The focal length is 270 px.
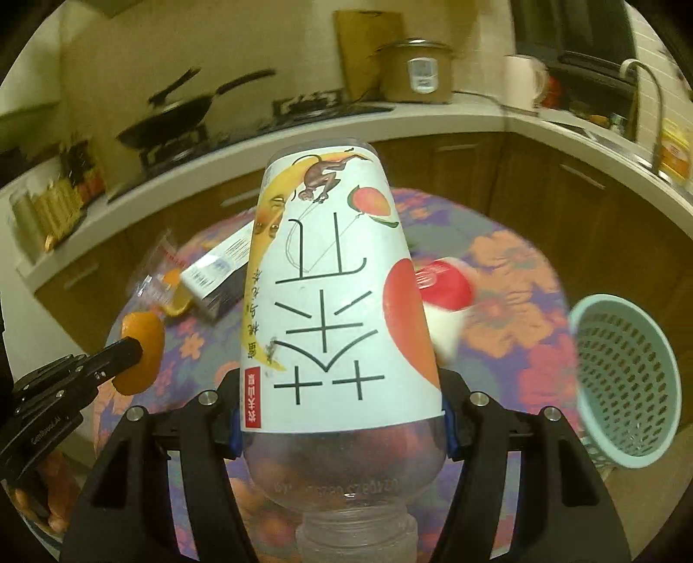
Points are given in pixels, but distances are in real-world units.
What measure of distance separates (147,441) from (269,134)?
1.848 feet

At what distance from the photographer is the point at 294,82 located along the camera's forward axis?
2.639ft

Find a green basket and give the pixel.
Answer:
(628, 381)

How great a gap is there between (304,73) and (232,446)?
1.134m

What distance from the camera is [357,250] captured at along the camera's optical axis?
0.077 metres

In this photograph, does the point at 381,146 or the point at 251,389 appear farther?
the point at 381,146

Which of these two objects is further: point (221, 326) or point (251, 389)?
point (221, 326)

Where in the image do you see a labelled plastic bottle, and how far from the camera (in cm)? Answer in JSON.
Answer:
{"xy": [329, 303], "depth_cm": 6.8}

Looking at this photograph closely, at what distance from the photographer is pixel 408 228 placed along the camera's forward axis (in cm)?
33.9

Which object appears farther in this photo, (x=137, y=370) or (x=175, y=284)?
(x=175, y=284)

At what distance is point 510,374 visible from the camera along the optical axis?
0.175 meters

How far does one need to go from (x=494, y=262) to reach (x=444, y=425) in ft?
0.841

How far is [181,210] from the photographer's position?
43.7 cm

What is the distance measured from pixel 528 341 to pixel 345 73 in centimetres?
108.2

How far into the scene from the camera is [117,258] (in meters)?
0.418

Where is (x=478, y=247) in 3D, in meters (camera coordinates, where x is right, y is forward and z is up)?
(0.158, 0.291, 0.041)

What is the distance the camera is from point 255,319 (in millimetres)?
70

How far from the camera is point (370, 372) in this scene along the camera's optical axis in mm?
60

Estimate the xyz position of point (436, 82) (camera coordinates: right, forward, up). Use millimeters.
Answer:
(287, 638, 636)
